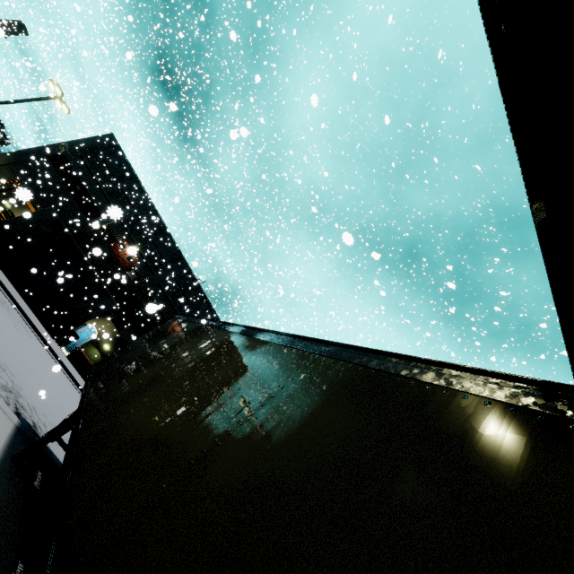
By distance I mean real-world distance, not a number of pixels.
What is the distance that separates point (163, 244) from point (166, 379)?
111ft

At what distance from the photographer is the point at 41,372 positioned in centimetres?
1269

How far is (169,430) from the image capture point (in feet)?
9.72

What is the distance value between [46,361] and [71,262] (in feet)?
35.8

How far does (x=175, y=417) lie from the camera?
10.3ft

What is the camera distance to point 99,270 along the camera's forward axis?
1210 inches

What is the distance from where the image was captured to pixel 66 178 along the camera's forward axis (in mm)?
29734

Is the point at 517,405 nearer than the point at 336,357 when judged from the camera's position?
Yes

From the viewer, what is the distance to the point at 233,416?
2.65m

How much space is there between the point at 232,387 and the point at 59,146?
38.0m

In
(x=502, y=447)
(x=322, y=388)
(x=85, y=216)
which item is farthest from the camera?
(x=85, y=216)

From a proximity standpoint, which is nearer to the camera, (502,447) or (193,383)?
(502,447)

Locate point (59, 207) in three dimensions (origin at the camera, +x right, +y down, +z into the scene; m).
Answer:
(-23.12, -8.07, 29.19)

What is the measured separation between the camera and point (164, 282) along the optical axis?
3472cm

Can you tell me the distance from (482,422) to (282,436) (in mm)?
1284

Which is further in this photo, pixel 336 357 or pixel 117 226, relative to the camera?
pixel 117 226

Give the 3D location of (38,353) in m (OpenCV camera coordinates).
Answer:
(-12.77, 3.43, 14.73)

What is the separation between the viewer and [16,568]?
3320 millimetres

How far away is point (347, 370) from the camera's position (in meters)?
2.50

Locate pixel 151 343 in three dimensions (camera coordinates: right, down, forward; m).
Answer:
(-3.44, 1.44, 7.26)

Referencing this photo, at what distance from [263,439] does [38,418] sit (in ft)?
32.1

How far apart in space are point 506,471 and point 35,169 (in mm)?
39338

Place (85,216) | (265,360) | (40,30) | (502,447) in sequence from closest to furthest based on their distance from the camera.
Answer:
(502,447) < (265,360) < (40,30) < (85,216)
